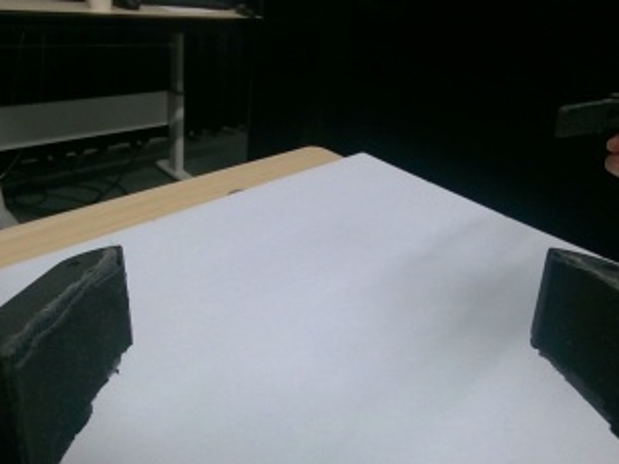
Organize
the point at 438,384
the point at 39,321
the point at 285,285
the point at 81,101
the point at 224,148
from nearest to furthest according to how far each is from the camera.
the point at 39,321, the point at 438,384, the point at 285,285, the point at 81,101, the point at 224,148

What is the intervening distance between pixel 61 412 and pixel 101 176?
7.160 feet

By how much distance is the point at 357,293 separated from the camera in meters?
0.427

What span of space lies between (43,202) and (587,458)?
1.965 m

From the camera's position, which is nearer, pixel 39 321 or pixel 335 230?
pixel 39 321

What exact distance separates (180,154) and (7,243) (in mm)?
1653

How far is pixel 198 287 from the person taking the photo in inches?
15.59

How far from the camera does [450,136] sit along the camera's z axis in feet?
3.597

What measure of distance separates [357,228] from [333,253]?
64 millimetres

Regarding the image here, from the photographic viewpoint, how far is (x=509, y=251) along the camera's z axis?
1.774 ft

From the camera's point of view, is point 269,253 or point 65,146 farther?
point 65,146

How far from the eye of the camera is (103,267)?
7.9cm

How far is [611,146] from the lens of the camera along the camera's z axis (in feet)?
1.214

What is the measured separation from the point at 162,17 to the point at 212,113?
135.9 cm

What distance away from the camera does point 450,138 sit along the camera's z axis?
1.097m

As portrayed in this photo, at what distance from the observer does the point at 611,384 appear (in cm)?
7.6

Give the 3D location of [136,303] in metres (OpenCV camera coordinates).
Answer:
(-0.148, 0.061, 0.367)

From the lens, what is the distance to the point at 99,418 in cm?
27.5

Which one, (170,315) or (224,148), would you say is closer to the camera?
(170,315)

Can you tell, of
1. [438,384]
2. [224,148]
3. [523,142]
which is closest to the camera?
[438,384]

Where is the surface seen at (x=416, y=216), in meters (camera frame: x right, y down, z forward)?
(0.138, -0.020, 0.576)

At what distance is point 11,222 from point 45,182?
380 mm

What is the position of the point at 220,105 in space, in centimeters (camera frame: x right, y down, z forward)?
(-54.0, -76.5, 264.4)
